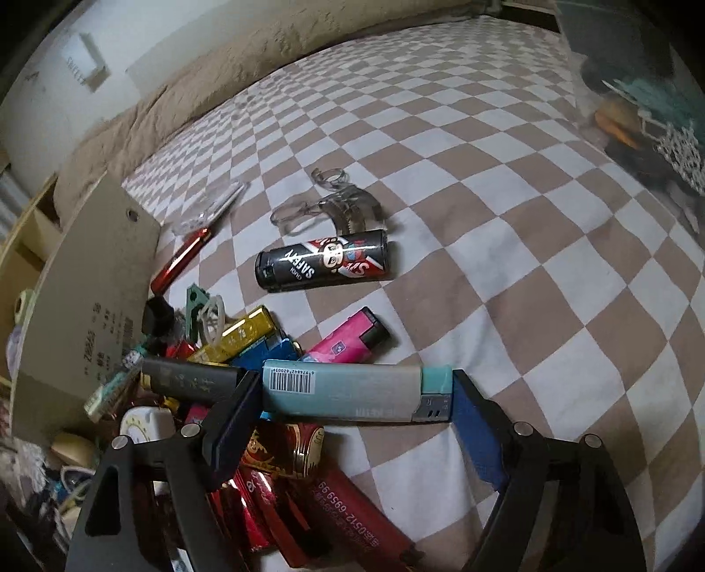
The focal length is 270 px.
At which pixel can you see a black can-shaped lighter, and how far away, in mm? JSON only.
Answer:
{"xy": [324, 259], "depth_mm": 145}

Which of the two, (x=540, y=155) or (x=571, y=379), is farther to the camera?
(x=540, y=155)

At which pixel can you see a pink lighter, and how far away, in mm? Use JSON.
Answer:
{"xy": [348, 339], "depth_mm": 121}

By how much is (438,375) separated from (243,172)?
0.29 meters

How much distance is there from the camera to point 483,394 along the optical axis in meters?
0.10

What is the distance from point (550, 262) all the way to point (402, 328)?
0.278ft

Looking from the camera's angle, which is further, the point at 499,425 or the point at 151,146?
the point at 151,146

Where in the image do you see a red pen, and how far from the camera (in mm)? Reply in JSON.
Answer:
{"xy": [181, 262], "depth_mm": 210}

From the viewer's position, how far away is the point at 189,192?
30.3 centimetres

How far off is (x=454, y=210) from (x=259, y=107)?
47.3cm

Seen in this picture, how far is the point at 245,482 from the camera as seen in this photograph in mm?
101

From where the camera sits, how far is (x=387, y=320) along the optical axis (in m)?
0.13

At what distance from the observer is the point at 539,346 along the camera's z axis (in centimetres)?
9.6

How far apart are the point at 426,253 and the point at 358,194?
55mm

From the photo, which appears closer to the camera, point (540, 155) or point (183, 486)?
point (183, 486)

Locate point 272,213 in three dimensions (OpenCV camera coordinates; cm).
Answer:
(-6.5, -7.0, 20.0)

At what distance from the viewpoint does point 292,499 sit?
0.09m

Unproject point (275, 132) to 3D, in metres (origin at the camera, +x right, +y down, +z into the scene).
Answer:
(-0.106, -0.225, 0.298)

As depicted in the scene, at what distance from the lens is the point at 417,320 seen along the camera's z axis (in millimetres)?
124

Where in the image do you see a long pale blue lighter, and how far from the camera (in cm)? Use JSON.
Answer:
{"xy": [344, 390], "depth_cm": 10.2}

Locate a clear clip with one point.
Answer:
(335,211)

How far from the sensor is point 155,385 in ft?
0.41
